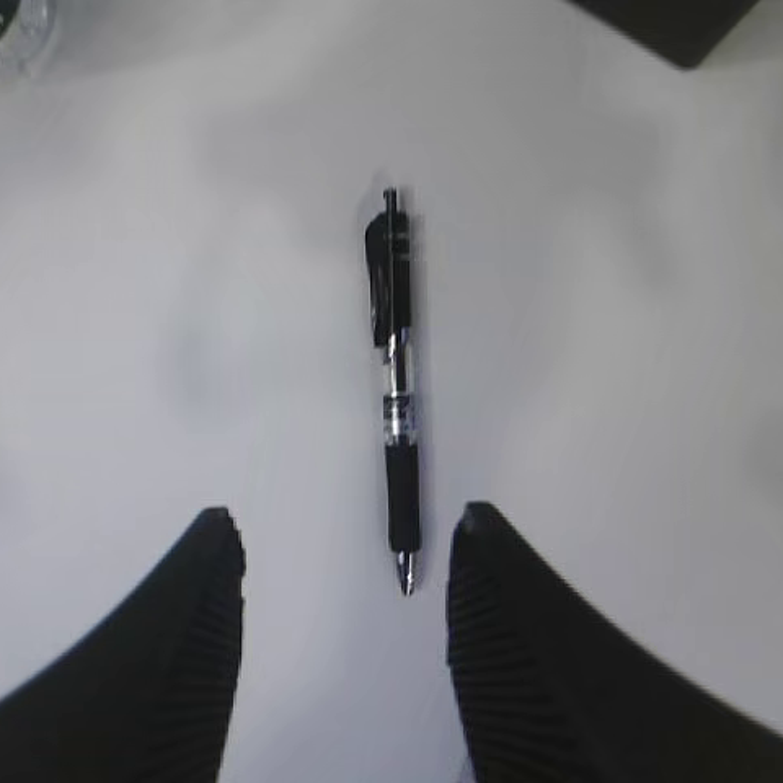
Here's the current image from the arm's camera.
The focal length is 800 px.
Measure the sideways offset of the pen at pixel (x=389, y=229) from the jaws. right by 2.1 centimeters
If the hand keeps moving straight where it points, how far until the fingertips are level with the pen at pixel (x=389, y=229)? 18.0 centimeters
